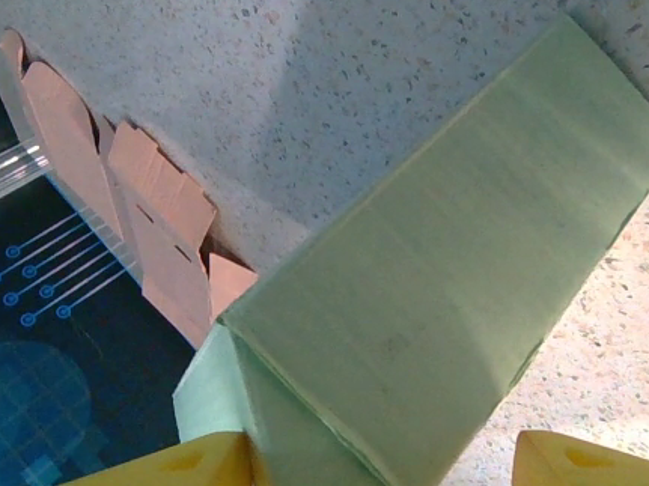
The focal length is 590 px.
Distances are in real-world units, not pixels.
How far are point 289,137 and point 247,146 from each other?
0.144 ft

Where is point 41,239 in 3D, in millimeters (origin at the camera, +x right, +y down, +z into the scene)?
(-394, -4, 856)

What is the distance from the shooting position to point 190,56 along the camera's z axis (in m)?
0.284

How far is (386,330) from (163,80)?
27.3 centimetres

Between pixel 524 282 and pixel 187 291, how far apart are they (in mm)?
442

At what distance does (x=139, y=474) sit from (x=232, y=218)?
0.990 feet

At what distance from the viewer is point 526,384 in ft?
0.763

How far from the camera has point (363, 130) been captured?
214mm

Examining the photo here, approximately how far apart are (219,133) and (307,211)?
0.067m

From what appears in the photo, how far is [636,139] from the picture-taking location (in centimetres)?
12.0

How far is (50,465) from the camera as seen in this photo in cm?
75.7

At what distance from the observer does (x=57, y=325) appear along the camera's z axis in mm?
818

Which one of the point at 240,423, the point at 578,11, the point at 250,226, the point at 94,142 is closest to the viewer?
the point at 240,423

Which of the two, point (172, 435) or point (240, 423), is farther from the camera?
point (172, 435)

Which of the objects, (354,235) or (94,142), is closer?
(354,235)

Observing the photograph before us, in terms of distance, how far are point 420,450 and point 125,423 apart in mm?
784

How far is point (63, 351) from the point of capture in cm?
81.0

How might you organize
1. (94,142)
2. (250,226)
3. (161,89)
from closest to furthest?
(161,89)
(250,226)
(94,142)

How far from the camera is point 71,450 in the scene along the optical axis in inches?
30.25

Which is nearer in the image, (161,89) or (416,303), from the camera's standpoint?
(416,303)

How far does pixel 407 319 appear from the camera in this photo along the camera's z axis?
93 millimetres

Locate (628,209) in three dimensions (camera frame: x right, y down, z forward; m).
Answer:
(0.062, -0.007, 0.114)

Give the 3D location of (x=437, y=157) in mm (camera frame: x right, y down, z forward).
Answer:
(20, -15, 103)
